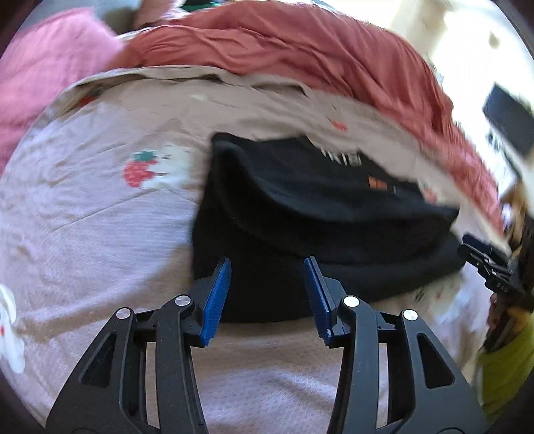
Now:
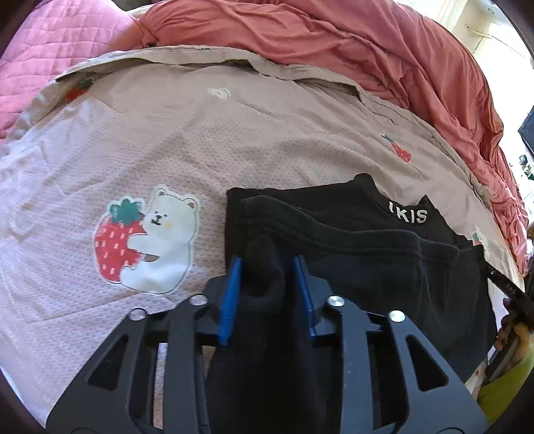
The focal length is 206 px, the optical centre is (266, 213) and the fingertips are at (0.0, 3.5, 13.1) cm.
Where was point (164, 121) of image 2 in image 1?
[162, 113]
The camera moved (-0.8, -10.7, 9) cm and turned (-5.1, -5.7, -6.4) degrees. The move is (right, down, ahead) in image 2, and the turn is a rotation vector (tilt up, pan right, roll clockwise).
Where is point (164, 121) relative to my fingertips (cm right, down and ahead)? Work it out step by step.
In image 1: (162, 113)
Lens distortion: too large to triangulate
Estimated depth ≈ 19.5 cm
Right of the camera ≈ -11.5 cm
Down from the camera ≈ -10.4 cm
Offset = (right, down, depth) − fingertips = (-11.5, -10.4, 19.5) − (0.0, 3.5, 13.1) = (-11.5, -13.9, 6.4) cm
Between the fingers? no
